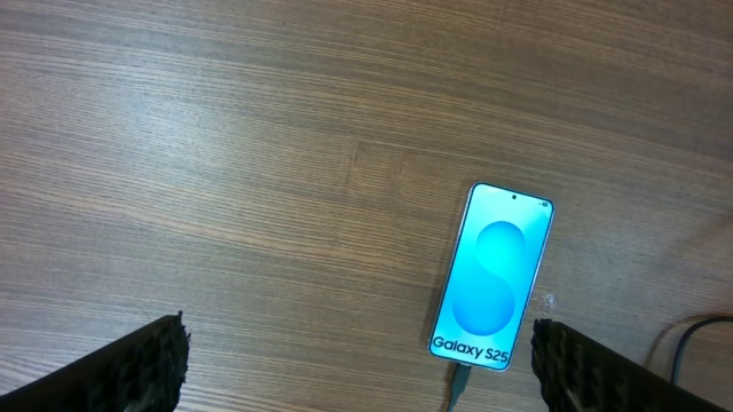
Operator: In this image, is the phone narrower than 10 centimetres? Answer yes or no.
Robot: yes
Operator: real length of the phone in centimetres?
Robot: 14.6
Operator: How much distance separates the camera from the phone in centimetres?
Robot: 29.6
